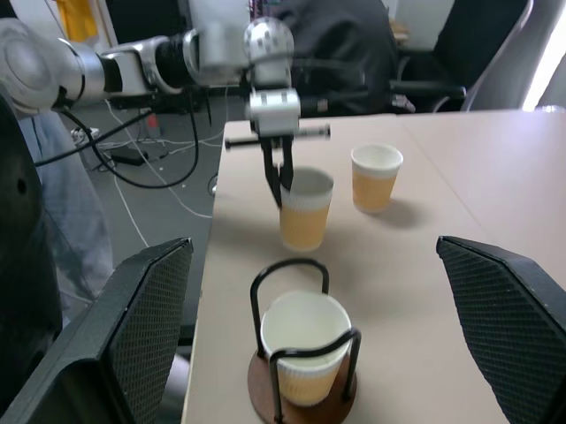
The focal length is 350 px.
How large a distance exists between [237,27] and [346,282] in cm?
32.9

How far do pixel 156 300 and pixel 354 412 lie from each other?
0.308 m

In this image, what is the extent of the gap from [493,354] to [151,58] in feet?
1.525

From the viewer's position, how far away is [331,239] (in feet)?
1.633

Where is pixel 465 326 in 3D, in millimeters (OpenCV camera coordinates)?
(48, 30, 90)

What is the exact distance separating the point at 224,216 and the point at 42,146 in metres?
0.620

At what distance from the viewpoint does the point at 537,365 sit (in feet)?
0.213

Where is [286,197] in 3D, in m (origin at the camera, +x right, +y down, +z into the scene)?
(0.010, -0.019, 0.443)

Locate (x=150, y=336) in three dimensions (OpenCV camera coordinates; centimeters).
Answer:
(-2.6, 2.5, 7.1)

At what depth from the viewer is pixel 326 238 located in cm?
50.0

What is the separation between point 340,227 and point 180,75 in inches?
11.83

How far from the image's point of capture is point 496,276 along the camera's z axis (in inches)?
3.03

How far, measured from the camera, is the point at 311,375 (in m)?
0.262

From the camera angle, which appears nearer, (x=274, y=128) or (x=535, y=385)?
(x=535, y=385)

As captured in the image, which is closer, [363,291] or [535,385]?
[535,385]

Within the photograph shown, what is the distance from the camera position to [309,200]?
43.5 cm

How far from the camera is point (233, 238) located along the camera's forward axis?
1.652ft

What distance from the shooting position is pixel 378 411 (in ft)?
1.042

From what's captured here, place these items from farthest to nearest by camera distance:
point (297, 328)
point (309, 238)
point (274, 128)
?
point (309, 238) > point (274, 128) > point (297, 328)

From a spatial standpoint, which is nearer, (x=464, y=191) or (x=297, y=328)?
(x=297, y=328)

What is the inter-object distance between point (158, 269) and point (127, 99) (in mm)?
448

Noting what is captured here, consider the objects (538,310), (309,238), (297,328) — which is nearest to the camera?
(538,310)

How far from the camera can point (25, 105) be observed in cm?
33.4
